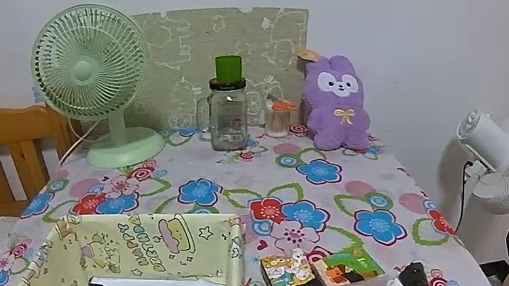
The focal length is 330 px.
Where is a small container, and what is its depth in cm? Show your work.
Position in the image: (221, 114)
Edges: (220, 56), (223, 151)
Size in pixels = sqrt((223 - 220)^2 + (151 - 56)^2) = 95 px
Real size ≈ 19.2 cm
Distance from the camera = focal length * real size / size in pixels = 330 * 19.2 / 95 = 66.7 cm
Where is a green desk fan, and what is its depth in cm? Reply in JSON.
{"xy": [89, 58], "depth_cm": 47.4}
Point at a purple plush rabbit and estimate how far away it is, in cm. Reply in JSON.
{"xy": [333, 92], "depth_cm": 65.9}
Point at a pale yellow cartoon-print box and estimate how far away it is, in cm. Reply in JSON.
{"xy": [174, 246], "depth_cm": 34.4}
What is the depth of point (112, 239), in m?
0.344
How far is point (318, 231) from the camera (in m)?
0.457
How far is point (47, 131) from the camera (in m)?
0.732
